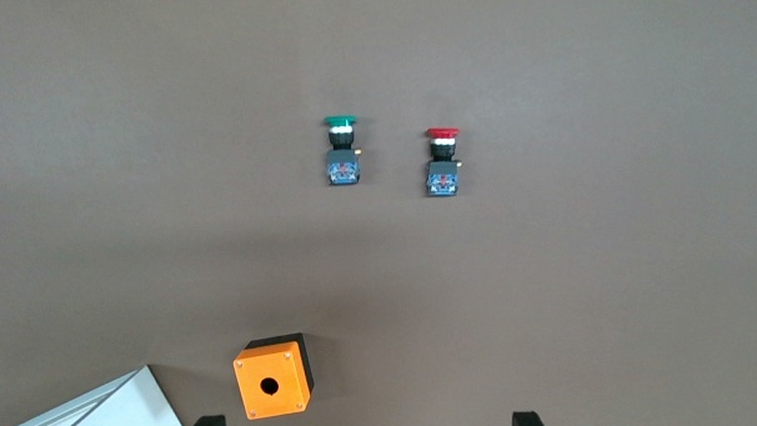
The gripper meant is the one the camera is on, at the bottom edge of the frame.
Which way and how far, horizontally and vertically, to line the fingers up with the red cap at (437, 131)?
Answer: Right: 2.2 inches, up: 5.7 inches
Would the red cap at (437, 131) remain out ahead of the end effector after it moves 30 inches forward?
Answer: No
